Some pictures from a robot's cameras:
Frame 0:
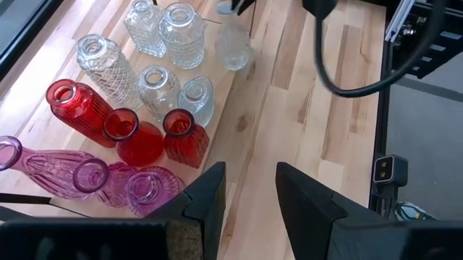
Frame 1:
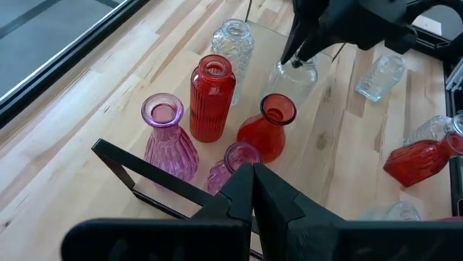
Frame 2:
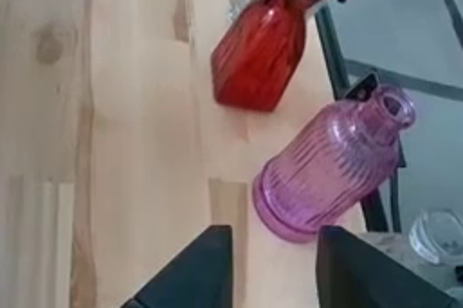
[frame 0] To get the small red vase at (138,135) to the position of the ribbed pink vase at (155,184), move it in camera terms 4.1 cm right, 5.0 cm down and 5.7 cm back.
